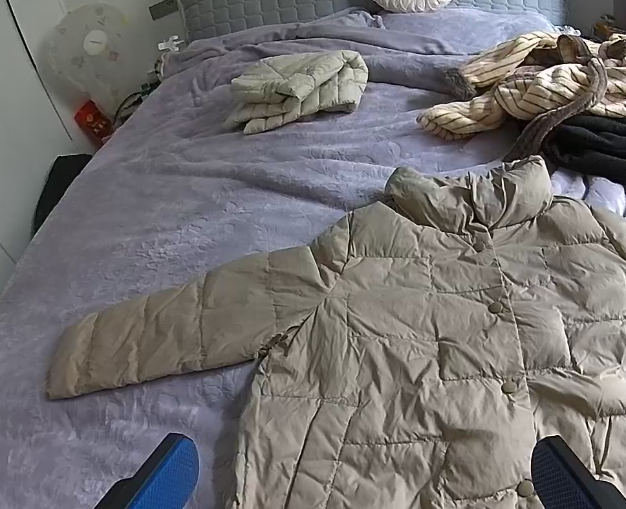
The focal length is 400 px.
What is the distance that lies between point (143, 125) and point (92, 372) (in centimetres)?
111.8

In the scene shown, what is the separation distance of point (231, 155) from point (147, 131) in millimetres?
534

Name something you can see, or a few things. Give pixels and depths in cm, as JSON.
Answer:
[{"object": "bedspread", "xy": [152, 217], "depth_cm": 94.6}, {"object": "striped cream garment", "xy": [566, 83], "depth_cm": 72.4}, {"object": "folded pale puffer", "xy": [296, 89], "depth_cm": 115.4}, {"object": "beige quilted puffer jacket", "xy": [443, 384], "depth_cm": 44.1}]

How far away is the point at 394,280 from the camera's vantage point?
601 mm

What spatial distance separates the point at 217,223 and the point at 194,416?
1.500 feet

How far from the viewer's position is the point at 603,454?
320mm

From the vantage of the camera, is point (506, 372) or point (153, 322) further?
point (153, 322)

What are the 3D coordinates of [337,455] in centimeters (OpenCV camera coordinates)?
(2.3, 21.6, 39.4)

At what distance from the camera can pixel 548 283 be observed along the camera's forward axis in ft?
1.731

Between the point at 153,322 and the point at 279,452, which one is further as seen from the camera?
the point at 153,322

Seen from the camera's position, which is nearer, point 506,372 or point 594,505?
point 594,505

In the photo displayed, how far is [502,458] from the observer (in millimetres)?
342

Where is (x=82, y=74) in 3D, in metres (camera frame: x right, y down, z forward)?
(-1.056, -0.850, 1.468)

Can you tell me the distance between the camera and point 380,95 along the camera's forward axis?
1.290 m

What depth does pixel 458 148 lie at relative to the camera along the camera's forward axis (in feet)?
3.120

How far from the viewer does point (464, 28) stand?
171.0 centimetres

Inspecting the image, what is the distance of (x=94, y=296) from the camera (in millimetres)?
770

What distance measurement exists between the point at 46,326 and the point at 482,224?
911mm
